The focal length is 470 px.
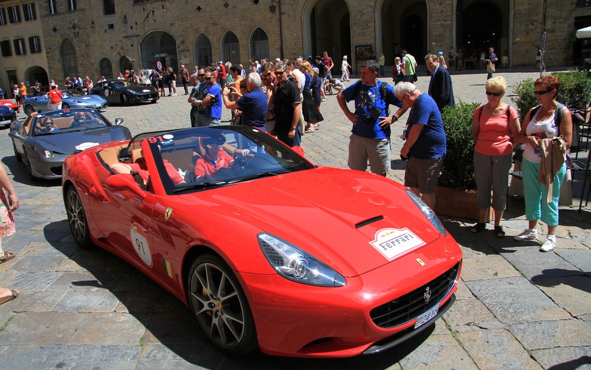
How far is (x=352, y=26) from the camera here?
29.1m

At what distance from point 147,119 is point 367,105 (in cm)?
1277

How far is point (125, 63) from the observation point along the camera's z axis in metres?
37.7

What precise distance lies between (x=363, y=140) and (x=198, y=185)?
2.49 metres

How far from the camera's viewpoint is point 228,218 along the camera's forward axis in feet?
9.88

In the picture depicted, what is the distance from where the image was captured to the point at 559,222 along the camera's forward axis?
5.23 metres

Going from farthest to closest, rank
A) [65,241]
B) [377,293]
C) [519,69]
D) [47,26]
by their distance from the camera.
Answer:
[47,26] > [519,69] > [65,241] > [377,293]

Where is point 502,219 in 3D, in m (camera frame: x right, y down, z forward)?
(2.41, 0.40, 5.41)

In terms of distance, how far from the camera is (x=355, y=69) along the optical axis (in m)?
29.8

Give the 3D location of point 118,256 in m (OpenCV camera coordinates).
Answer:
(-1.81, 0.73, 4.75)

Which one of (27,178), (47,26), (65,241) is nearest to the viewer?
(65,241)

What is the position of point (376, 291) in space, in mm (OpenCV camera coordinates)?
(442, 584, 2555)

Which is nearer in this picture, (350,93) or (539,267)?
(539,267)

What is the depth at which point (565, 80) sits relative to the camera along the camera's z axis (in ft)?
31.4

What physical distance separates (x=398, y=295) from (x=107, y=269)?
3.04 m

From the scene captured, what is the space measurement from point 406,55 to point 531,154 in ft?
42.5

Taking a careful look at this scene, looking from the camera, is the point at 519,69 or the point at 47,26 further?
the point at 47,26

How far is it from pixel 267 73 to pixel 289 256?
4631 millimetres

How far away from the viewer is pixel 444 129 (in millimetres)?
5453

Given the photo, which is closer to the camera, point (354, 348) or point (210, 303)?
point (354, 348)

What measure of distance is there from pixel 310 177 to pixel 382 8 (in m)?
29.0

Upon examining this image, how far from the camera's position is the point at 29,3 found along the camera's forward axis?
136 feet

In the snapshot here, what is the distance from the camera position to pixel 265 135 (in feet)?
14.3
